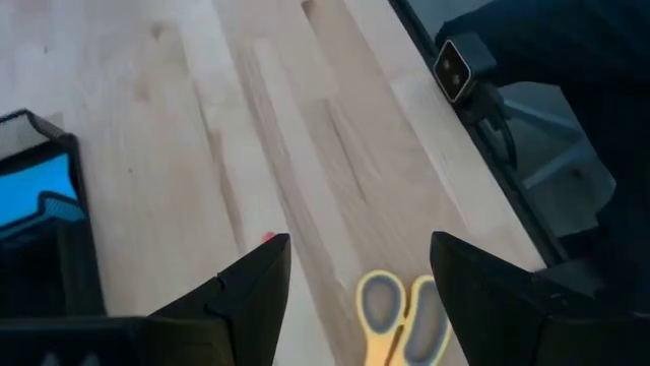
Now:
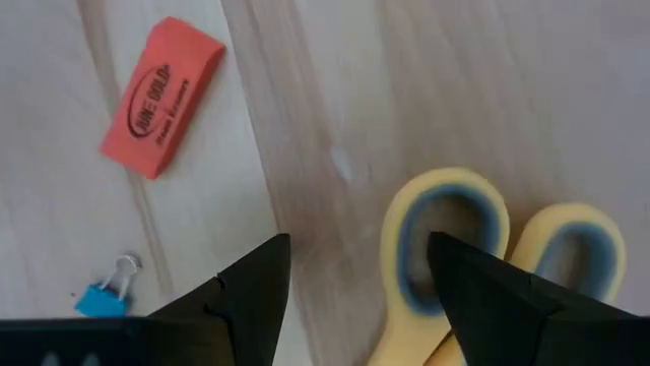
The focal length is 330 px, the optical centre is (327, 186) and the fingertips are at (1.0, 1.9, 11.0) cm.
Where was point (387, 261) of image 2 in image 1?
[360, 313]
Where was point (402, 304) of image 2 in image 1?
[371, 332]
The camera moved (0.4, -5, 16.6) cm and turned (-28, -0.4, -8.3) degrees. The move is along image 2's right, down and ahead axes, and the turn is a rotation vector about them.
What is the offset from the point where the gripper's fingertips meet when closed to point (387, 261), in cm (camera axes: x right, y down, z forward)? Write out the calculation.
In image 1: (360, 313)
Lens distortion: small
Without the rotation = (360, 313) rotated by (28, 0.4, 8.3) degrees = (354, 150)
Parallax in y = 150 - 261 = -111 px
Pixels from centre = 150 - 186 = -36 px
Depth = (focal length × move down - pixels from centre × move ahead) / parallax = (330 × (-5) - (-36) × 16.6) / (-111) = (-1650 - (-597.6)) / (-111) = -1052.4 / (-111) = 9.5 cm
Right of the camera = (x - centre x) × depth / focal length = (387 - 327) × 9.5 / 330 = 1.7 cm
Down from the camera = (y - centre y) × depth / focal length = (261 - 186) × 9.5 / 330 = 2.2 cm
Offset = (right, down, depth) - fingertips = (1.7, 2.2, 9.5) - (1.0, 1.9, 11.0) = (0.7, 0.3, -1.5) cm
Would closing now pinch that exact spot? yes
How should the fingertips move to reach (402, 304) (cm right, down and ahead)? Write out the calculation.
In image 1: (371, 332)
Lens distortion: small
Without the rotation = (371, 332) rotated by (28, 0.4, 8.3) degrees = (361, 167)
Parallax in y = 167 - 304 = -137 px
Pixels from centre = 167 - 186 = -19 px
Depth = (focal length × move down - pixels from centre × move ahead) / parallax = (330 × (-5) - (-19) × 16.6) / (-137) = (-1650 - (-315.4)) / (-137) = -1334.6 / (-137) = 9.7 cm
Right of the camera = (x - centre x) × depth / focal length = (402 - 327) × 9.7 / 330 = 2.2 cm
Down from the camera = (y - centre y) × depth / focal length = (304 - 186) × 9.7 / 330 = 3.5 cm
Offset = (right, down, depth) - fingertips = (2.2, 3.5, 9.7) - (1.0, 1.9, 11.0) = (1.2, 1.6, -1.3) cm
Would closing now pinch that exact spot? maybe
